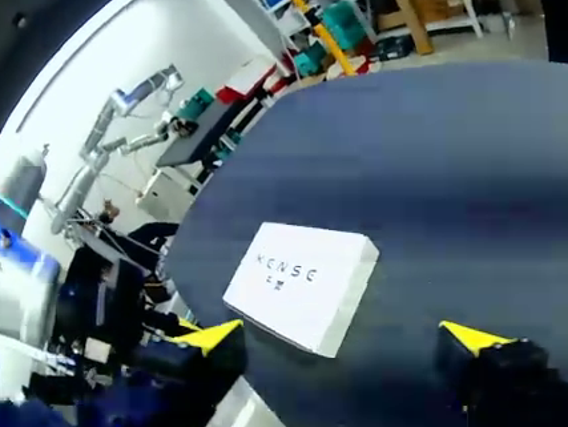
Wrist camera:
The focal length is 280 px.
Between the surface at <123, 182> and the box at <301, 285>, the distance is two hundred ninety-nine centimetres.
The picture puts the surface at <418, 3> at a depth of one hundred seventy-six centimetres.
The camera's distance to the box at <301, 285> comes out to thirty-three centimetres.
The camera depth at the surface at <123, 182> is two hundred sixty-eight centimetres.
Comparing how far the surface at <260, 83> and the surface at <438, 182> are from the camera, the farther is the surface at <260, 83>.
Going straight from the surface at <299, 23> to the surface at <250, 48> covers seventy-four centimetres.
